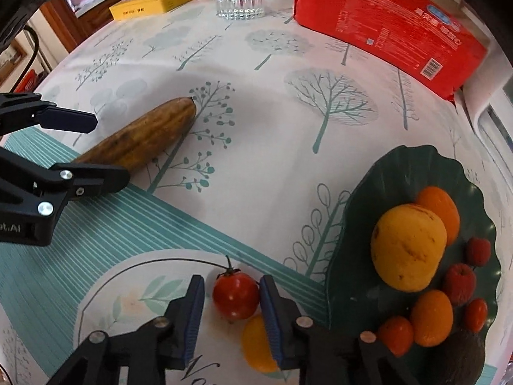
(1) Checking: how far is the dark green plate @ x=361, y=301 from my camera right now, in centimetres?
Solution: 11.1 cm
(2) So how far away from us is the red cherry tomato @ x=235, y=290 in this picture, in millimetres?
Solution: 113 mm
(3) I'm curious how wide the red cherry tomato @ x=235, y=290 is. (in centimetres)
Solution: 2.8 cm
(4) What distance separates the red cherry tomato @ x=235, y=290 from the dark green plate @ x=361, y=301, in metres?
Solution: 0.080 m
